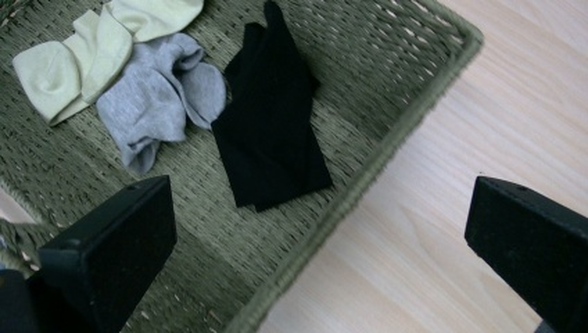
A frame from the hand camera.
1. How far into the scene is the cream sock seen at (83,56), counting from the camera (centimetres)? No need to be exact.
30 centimetres
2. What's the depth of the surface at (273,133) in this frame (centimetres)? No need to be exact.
27 centimetres
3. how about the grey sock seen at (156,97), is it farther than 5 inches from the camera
Yes
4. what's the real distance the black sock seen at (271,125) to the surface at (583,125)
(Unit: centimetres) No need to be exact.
28 centimetres
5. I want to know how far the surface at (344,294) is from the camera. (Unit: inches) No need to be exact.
10 inches
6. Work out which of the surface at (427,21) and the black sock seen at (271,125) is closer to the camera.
The surface at (427,21)
